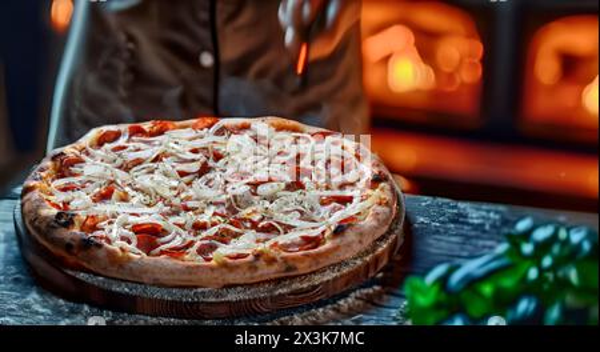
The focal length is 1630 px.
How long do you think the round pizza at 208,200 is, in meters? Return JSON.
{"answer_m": 0.326}

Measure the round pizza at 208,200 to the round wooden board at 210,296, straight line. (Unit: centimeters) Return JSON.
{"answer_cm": 15.3}

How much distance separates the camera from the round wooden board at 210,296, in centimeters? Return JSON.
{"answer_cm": 128.3}

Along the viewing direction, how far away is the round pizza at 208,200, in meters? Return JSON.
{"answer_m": 1.417}

